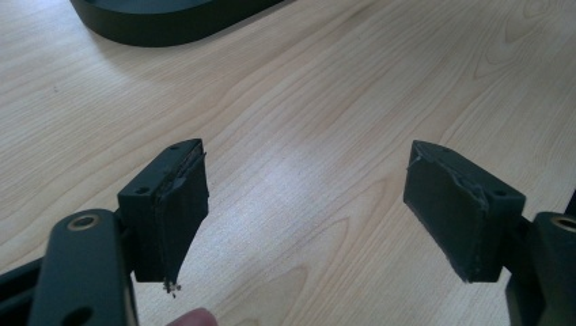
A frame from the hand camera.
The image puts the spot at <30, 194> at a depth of 17 centimetres.
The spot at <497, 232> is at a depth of 7 centimetres.
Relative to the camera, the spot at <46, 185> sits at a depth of 17 centimetres.
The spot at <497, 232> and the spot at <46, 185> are 22 centimetres apart.
